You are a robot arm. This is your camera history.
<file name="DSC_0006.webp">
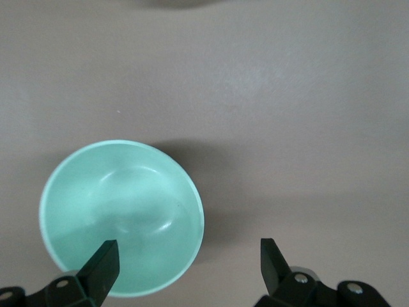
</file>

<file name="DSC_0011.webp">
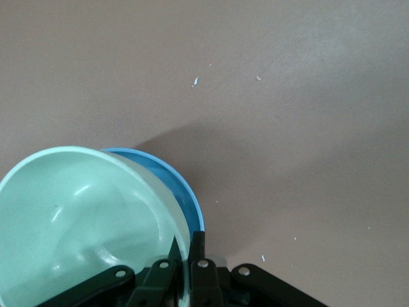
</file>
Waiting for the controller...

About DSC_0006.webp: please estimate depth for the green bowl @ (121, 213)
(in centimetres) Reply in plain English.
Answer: Around 24.8 centimetres.
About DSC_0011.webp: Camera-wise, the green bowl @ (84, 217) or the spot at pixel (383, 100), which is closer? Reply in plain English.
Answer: The green bowl @ (84, 217) is nearer.
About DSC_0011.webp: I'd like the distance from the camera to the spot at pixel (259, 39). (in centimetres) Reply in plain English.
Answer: Estimated at 21.8 centimetres.
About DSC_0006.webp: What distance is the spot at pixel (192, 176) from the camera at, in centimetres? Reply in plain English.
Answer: The camera is 24.9 centimetres from the spot at pixel (192, 176).
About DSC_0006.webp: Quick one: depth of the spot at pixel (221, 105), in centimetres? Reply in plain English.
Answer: 23.9 centimetres or so.
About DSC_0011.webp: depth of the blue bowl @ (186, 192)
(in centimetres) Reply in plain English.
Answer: The depth is 20.7 centimetres.
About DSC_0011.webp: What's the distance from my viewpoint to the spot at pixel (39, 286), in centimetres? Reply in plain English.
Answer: Depth: 16.3 centimetres.
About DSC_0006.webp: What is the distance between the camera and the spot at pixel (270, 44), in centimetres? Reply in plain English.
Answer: Estimated at 23.0 centimetres.
